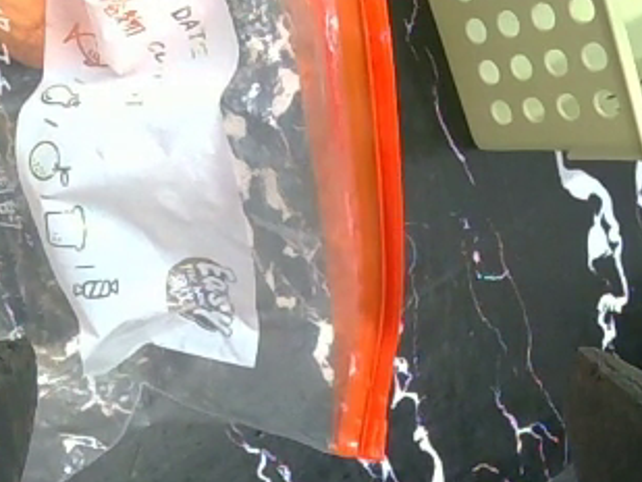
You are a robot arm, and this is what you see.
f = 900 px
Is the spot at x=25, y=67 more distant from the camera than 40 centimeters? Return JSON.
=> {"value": false}
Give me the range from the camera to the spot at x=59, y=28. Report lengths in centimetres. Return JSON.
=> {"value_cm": 19.9}
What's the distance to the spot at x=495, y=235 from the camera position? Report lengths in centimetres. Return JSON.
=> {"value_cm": 34.7}
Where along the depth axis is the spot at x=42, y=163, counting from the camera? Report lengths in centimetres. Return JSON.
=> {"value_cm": 20.1}
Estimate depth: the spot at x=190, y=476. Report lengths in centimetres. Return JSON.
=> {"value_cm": 27.8}
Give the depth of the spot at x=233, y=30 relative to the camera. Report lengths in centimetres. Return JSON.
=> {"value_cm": 18.8}
